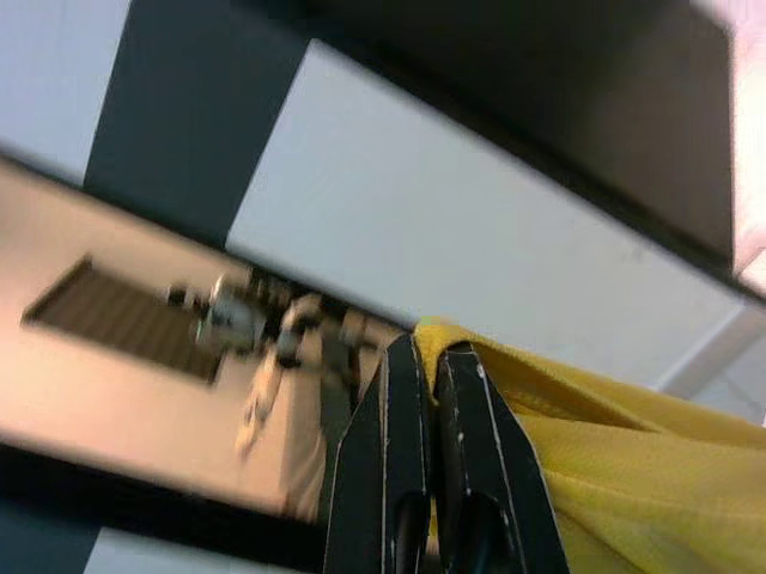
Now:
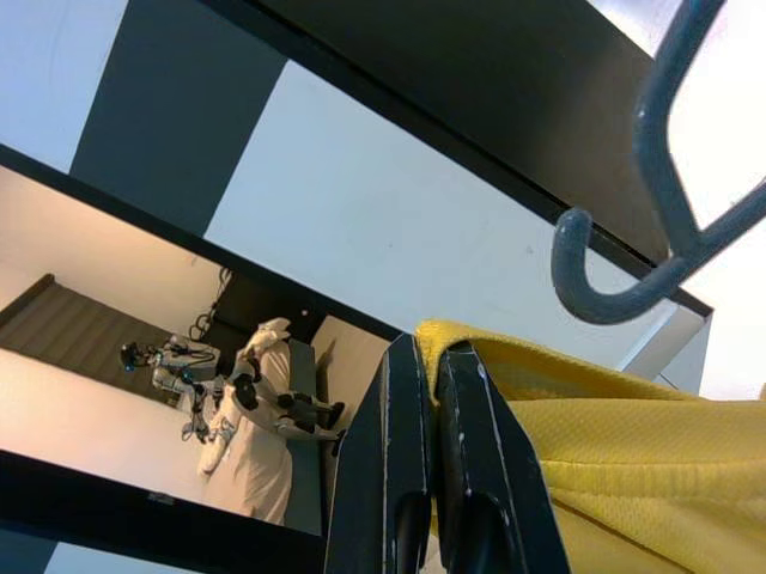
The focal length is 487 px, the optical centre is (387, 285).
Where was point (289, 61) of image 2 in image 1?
[312, 43]
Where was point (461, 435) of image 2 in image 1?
on the gripper
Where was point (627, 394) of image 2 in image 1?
on the gripper
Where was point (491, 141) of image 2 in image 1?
[530, 117]
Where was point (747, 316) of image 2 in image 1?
out of view
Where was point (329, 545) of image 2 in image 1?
on the gripper
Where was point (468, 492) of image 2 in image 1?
on the gripper
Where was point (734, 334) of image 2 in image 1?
out of view
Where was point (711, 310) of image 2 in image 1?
out of view
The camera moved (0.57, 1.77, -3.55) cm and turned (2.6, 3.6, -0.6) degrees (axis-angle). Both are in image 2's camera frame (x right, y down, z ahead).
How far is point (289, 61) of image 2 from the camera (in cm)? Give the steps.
In image 1: (312, 43)
Lens distortion: small
Without the rotation = (312, 43) rotated by (-2.6, -3.6, 0.6) degrees = (285, 66)
Parallax in y = 66 - 61 = 5 px, too small to triangulate
Depth ~ 80.7 cm
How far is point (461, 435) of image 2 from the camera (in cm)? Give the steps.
In image 1: it moves with the camera, so can't triangulate
Depth ~ 7.3 cm
